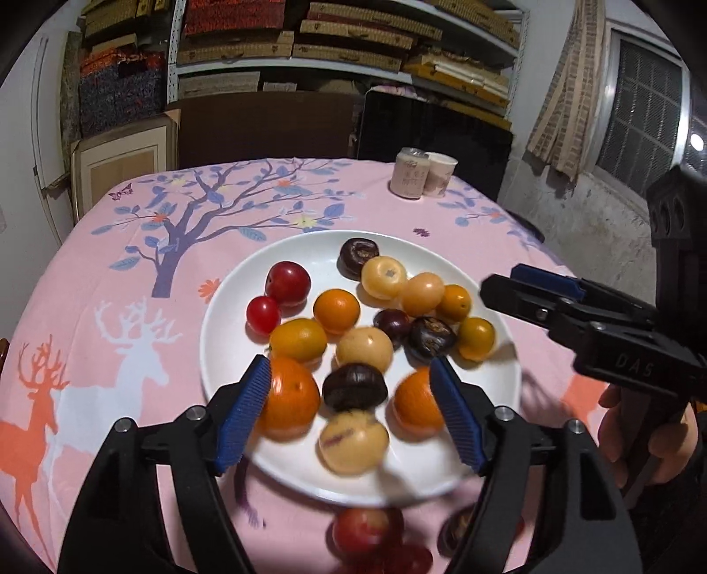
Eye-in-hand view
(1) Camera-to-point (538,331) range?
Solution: 27 cm
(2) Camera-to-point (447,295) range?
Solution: 23 cm
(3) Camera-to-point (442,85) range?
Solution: 110 cm
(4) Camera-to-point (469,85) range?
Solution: 106 cm
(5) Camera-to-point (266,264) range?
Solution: 24 cm
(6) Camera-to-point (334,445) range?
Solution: 13 cm
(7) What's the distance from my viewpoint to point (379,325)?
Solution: 21 cm
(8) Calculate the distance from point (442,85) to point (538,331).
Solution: 145 cm
